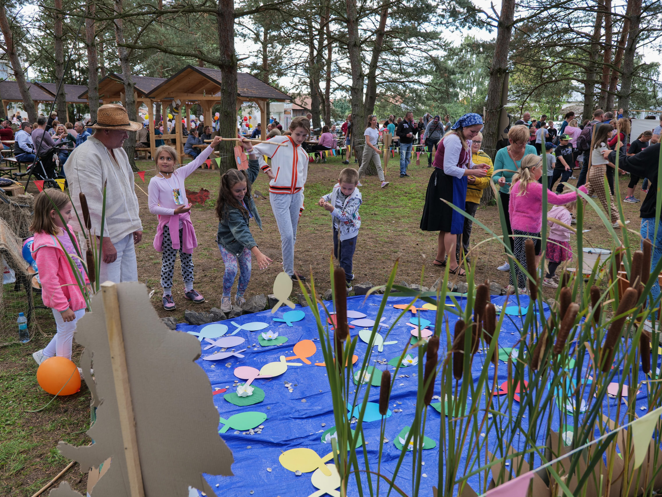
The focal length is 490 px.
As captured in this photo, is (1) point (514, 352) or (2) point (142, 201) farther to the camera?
(2) point (142, 201)

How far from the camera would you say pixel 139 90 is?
51.0ft

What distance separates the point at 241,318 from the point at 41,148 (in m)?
7.54

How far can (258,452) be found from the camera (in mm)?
2332

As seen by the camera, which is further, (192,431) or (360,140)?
(360,140)

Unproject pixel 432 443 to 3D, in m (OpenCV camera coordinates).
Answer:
(0.50, 0.96, 2.42)

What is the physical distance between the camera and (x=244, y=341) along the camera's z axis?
3497mm

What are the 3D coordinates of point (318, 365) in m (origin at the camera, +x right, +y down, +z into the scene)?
(-0.08, 0.77, 3.19)

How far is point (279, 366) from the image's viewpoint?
124 inches

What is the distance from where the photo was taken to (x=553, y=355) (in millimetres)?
776

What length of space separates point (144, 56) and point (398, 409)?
1468 centimetres

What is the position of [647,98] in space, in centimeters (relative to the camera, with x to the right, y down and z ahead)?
(1061, -502, 1657)

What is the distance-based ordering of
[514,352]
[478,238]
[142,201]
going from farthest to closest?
[142,201] > [478,238] > [514,352]

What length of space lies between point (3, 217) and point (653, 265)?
5562 mm

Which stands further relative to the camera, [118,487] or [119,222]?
[119,222]

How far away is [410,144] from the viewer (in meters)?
14.2

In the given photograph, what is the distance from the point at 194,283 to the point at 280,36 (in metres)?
15.1

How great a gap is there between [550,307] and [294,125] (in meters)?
3.78

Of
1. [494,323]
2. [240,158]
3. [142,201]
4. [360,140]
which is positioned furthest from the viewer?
[360,140]

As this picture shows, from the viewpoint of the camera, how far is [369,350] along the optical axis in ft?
2.55

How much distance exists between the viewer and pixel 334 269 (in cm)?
70

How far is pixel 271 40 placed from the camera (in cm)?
1798

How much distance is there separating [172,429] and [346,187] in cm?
355
